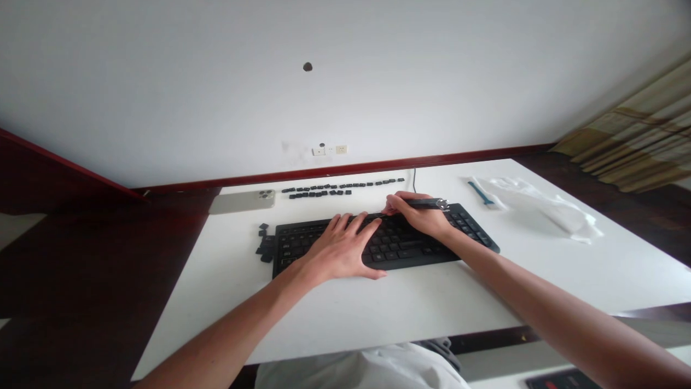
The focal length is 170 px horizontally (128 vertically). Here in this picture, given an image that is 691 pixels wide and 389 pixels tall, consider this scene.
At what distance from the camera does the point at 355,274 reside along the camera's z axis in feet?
0.924

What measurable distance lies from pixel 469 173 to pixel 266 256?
0.594 meters

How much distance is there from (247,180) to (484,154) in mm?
2268

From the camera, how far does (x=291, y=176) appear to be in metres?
1.339

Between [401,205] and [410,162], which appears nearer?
[401,205]

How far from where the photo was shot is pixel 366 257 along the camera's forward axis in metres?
0.320

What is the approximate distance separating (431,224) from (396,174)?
0.256 metres

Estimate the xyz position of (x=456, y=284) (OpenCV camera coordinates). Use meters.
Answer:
(0.195, 0.208, 0.311)

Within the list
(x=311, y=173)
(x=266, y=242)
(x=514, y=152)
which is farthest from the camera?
(x=514, y=152)

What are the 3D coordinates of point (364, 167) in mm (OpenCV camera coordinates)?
(138, -268, 1279)

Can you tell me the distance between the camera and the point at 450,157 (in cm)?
161.0

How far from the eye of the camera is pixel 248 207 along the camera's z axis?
42.5 cm

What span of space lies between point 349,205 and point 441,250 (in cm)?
22.0

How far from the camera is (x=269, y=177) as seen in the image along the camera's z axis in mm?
1369

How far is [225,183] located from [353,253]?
62.75 inches

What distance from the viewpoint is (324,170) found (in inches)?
49.87

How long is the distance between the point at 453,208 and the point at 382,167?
39.30 inches

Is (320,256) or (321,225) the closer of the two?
(320,256)

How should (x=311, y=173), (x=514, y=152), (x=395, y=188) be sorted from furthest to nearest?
(x=514, y=152)
(x=311, y=173)
(x=395, y=188)

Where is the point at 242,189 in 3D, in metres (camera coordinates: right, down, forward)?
(-0.290, -0.020, 0.461)

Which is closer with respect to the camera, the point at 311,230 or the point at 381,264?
the point at 381,264

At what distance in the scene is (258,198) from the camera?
1.440ft

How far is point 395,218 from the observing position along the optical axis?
1.262 ft
